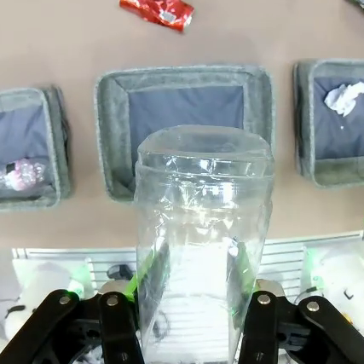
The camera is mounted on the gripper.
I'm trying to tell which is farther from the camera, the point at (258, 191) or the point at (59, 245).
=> the point at (59, 245)
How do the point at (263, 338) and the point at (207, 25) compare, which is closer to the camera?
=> the point at (263, 338)
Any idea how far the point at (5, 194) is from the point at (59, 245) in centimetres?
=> 16.2 centimetres
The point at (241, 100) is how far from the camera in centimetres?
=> 53.4 centimetres
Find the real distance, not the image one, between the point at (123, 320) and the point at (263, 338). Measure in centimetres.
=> 4.5 centimetres
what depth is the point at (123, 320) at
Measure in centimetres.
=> 9.3 centimetres
